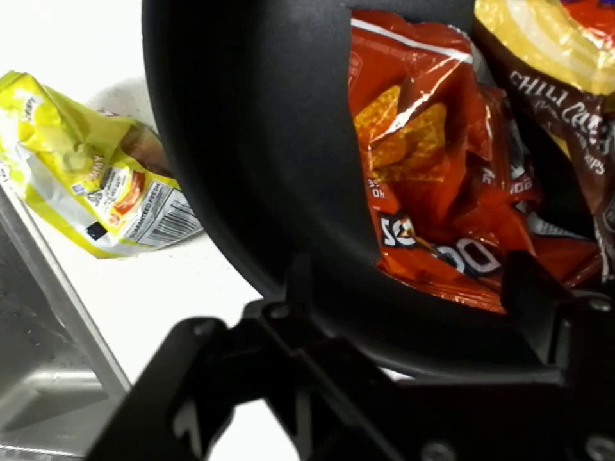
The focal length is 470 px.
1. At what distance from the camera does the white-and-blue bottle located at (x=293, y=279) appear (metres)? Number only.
white-and-blue bottle not visible
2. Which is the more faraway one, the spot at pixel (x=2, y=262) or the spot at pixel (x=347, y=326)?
spot at pixel (x=2, y=262)
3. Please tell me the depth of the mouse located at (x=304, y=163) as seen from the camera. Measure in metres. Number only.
not found
